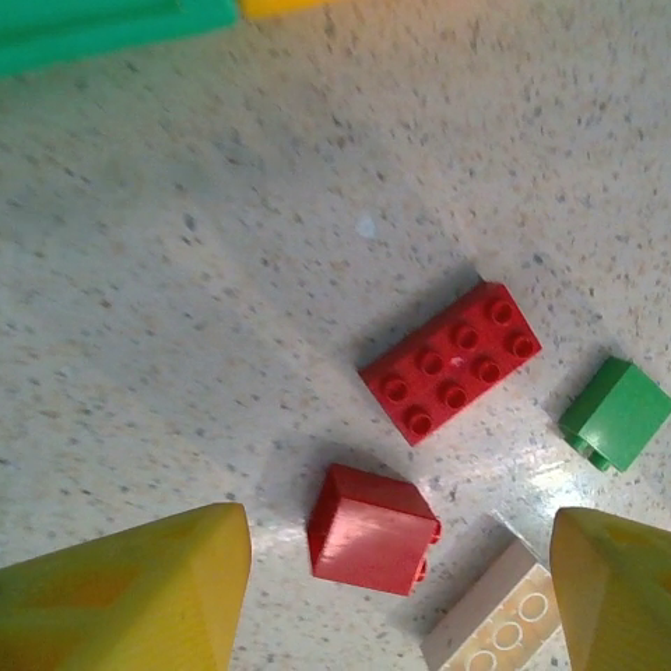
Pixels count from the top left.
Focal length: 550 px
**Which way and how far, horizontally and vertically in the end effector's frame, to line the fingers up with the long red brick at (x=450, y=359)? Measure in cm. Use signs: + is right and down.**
[2, 3]

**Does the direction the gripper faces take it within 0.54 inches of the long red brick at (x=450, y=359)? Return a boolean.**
False

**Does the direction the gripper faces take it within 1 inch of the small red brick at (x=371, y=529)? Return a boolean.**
False

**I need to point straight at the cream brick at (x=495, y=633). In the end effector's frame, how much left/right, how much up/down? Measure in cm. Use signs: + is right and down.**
[4, 14]

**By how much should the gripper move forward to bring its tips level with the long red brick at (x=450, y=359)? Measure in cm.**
11

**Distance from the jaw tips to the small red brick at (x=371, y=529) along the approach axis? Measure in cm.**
7

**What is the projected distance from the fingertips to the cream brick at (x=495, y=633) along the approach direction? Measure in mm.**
76

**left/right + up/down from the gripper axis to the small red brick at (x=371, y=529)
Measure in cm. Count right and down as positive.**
[-1, 8]

